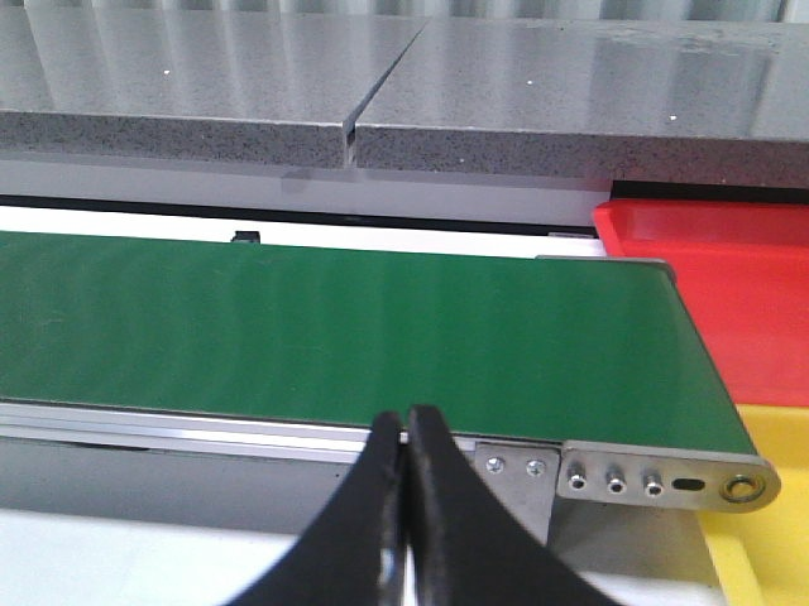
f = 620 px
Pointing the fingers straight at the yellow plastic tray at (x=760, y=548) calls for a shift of 16.0 centimeters to the right and 14.1 centimeters down.
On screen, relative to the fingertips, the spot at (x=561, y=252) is higher.
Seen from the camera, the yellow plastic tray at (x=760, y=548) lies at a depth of 28.6 centimeters.
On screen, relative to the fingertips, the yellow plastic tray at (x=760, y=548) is lower.
